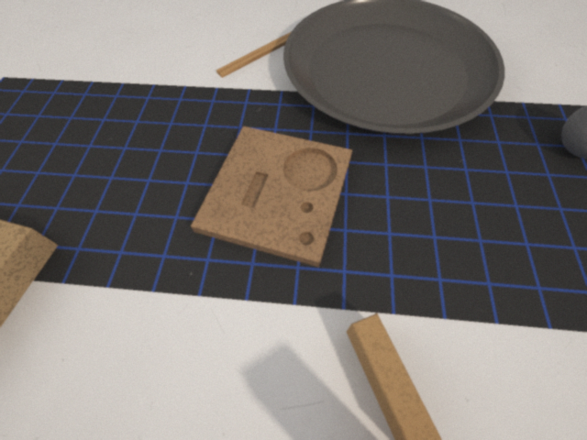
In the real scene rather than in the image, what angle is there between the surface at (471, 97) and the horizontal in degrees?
33
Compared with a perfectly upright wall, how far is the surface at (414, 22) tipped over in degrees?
59
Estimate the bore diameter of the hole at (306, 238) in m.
0.010
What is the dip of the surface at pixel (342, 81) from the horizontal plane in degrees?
0
